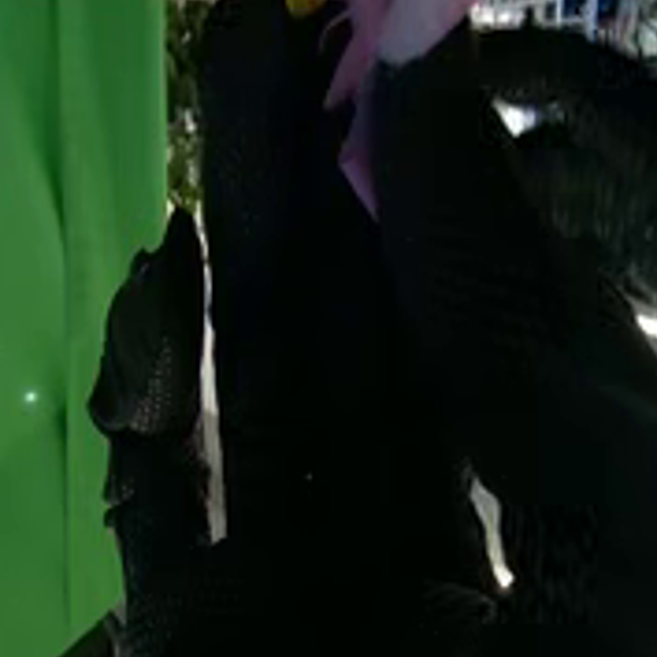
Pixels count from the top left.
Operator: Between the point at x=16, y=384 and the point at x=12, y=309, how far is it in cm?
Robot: 11.6 centimeters
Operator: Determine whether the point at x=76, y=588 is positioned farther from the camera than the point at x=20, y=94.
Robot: Yes
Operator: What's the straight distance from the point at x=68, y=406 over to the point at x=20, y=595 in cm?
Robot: 32.0 centimeters
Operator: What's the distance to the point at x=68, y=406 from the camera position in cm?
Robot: 121.5 centimeters
